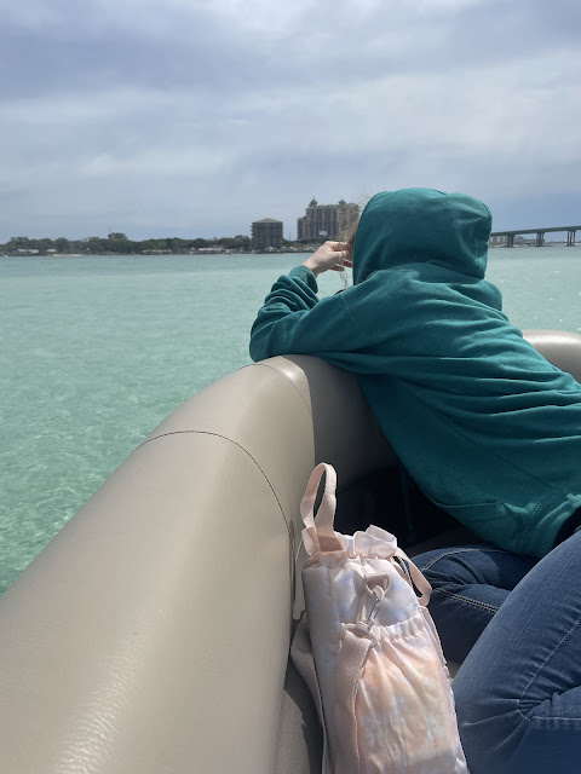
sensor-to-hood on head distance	7.3 ft.
